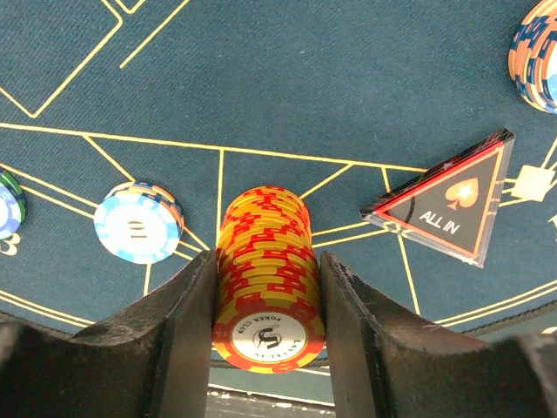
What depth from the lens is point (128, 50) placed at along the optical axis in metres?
0.145

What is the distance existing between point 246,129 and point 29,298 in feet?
0.535

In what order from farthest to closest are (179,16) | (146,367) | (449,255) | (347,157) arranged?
(449,255) → (347,157) → (179,16) → (146,367)

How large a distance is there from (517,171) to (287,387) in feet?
0.646

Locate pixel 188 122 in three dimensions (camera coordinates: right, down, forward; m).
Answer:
(-0.038, -0.037, 0.160)

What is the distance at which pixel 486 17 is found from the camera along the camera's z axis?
0.458ft

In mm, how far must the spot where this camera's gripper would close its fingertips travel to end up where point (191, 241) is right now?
61

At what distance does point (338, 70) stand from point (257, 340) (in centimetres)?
10.6

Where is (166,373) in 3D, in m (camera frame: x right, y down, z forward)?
(-0.021, 0.031, 0.070)

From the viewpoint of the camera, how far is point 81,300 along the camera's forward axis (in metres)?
0.213

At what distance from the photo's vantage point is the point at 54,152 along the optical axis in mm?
167

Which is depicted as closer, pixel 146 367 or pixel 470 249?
pixel 146 367

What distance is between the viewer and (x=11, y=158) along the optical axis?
0.168 meters

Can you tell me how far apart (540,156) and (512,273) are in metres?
0.069

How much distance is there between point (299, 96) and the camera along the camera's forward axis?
0.507ft

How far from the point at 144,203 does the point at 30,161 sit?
5.5 cm

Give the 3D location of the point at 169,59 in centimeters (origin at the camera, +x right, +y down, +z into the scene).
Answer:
(-4.3, -5.8, 14.7)

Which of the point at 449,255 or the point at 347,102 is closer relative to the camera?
the point at 347,102

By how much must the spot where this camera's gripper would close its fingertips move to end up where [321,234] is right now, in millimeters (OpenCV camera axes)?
(25, -15, 42)

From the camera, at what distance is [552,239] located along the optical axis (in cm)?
19.2

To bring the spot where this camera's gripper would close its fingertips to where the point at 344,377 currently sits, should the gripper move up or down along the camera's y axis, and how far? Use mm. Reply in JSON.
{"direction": "down", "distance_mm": 19}

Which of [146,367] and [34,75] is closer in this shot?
[146,367]

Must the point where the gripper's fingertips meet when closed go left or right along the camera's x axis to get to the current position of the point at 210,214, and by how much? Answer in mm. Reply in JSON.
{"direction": "left", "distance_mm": 29}

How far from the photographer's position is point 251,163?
0.556ft

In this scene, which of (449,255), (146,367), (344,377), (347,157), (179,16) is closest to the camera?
(146,367)

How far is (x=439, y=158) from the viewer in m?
0.169

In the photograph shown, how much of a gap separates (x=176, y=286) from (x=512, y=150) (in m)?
0.153
